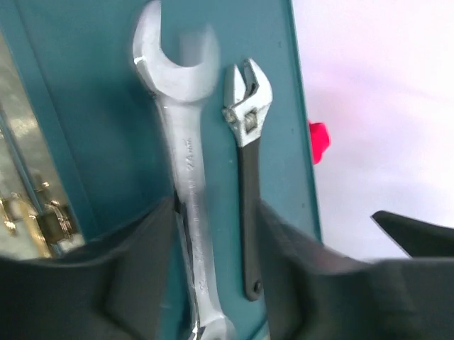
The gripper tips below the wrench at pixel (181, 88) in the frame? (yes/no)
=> Yes.
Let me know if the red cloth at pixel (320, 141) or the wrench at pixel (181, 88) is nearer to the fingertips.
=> Of the red cloth and the wrench at pixel (181, 88), the one closer to the gripper's fingertips is the wrench.
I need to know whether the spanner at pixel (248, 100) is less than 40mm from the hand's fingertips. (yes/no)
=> no
